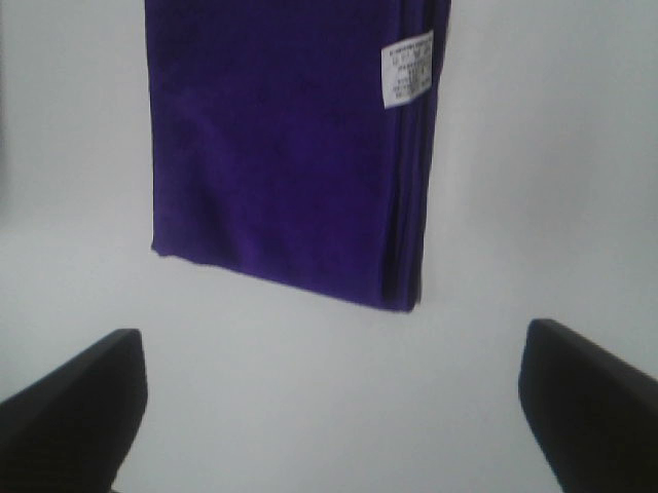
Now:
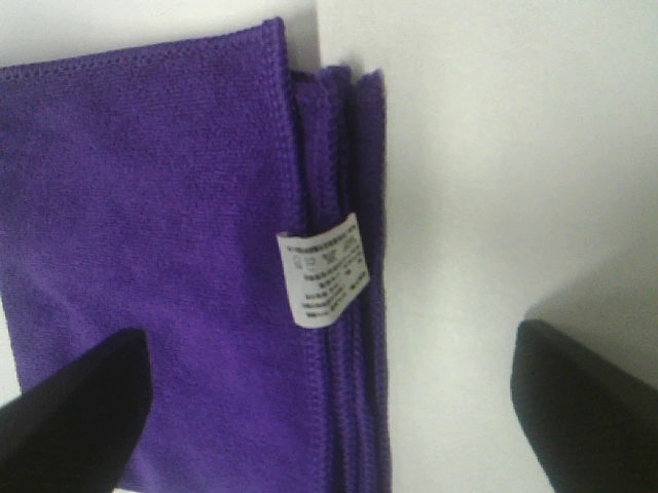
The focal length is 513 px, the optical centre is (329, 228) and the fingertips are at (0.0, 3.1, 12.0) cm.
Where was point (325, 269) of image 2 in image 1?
[413, 61]
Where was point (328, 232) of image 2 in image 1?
[418, 37]
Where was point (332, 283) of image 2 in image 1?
[414, 73]
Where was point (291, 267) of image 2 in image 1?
[389, 65]
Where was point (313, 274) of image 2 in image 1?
[405, 64]
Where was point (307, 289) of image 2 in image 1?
[399, 76]
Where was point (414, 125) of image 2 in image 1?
out of view
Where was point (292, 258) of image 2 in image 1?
[391, 58]
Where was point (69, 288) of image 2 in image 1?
[214, 113]
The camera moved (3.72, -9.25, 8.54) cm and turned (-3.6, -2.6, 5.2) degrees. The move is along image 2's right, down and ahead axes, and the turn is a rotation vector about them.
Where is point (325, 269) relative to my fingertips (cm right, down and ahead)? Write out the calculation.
Match in image 1: (413, 61)
Lens distortion: small
Without the rotation = (413, 61) rotated by (3.6, 2.6, -5.2) degrees = (422, 15)
Parallax in y = 15 - 269 = -254 px
Pixels from centre = 15 - 228 = -213 px
Depth = (focal length * move down - pixels from centre * move ahead) / parallax = (513 * (-9.25) - (-213) * 8.54) / (-254) = (-4745.25 - (-1819.02)) / (-254) = -2926.23 / (-254) = 11.5 cm
Right of the camera = (x - centre x) * depth / focal length = (325 - 329) * 11.5 / 513 = -0.1 cm
Down from the camera = (y - centre y) * depth / focal length = (269 - 228) * 11.5 / 513 = 0.9 cm
From the fingertips = (right, down, depth) - fingertips = (-0.1, 0.9, 11.5) - (0.0, 3.1, 12.0) = (-0.1, -2.2, -0.5) cm
Between the fingers? no
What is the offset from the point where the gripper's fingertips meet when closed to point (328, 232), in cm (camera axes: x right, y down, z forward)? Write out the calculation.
Match in image 1: (418, 37)
Lens distortion: small
Without the rotation = (418, 37) rotated by (3.6, 2.6, -5.2) degrees = (425, -11)
Parallax in y = -11 - 232 = -243 px
Pixels from centre = -11 - 228 = -239 px
Depth = (focal length * move down - pixels from centre * move ahead) / parallax = (513 * (-9.25) - (-239) * 8.54) / (-243) = (-4745.25 - (-2041.06)) / (-243) = -2704.19 / (-243) = 11.1 cm
Right of the camera = (x - centre x) * depth / focal length = (328 - 329) * 11.1 / 513 = 0.0 cm
Down from the camera = (y - centre y) * depth / focal length = (232 - 228) * 11.1 / 513 = 0.1 cm
From the fingertips = (right, down, depth) - fingertips = (0.0, 0.1, 11.1) - (0.0, 3.1, 12.0) = (0.0, -3.0, -0.9) cm
Between the fingers? no
